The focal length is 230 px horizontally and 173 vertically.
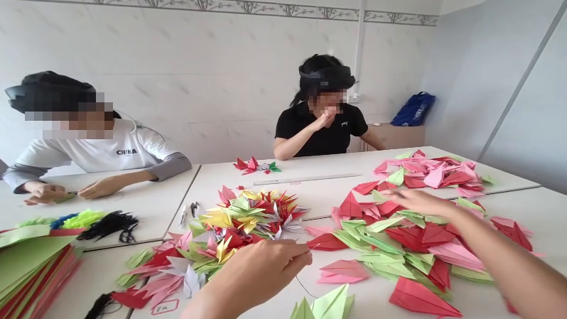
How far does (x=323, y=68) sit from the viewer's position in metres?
0.928

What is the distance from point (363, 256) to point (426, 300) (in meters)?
0.152

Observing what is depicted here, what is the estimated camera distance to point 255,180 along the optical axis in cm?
90.3

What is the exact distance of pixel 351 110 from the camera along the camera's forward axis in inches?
47.19

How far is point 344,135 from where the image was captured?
1229 mm

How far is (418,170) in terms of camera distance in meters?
0.825

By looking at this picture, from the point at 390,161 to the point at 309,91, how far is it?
551mm

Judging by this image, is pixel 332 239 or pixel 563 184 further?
pixel 563 184

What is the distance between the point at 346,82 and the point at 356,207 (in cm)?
69.4

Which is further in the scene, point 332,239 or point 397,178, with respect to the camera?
point 397,178

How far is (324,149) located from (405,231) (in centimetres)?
82.4

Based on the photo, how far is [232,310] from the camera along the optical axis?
0.620ft

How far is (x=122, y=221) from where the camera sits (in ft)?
2.139

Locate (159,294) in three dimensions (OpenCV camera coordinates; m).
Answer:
(-0.226, 0.326, 0.402)

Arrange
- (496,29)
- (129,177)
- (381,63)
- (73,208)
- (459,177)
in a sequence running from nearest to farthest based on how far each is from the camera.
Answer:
1. (459,177)
2. (73,208)
3. (129,177)
4. (496,29)
5. (381,63)

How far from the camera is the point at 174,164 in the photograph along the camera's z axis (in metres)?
1.002

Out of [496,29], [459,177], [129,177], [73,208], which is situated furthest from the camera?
[496,29]

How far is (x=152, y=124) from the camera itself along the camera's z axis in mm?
2058

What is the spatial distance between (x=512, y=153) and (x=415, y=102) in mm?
957

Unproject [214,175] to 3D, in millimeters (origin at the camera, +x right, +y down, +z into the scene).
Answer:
(-275, 92, 992)

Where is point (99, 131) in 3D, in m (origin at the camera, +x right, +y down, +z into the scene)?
(-0.659, -0.122, 0.990)

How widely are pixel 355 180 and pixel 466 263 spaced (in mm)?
517

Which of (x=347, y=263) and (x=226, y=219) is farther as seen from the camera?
(x=226, y=219)
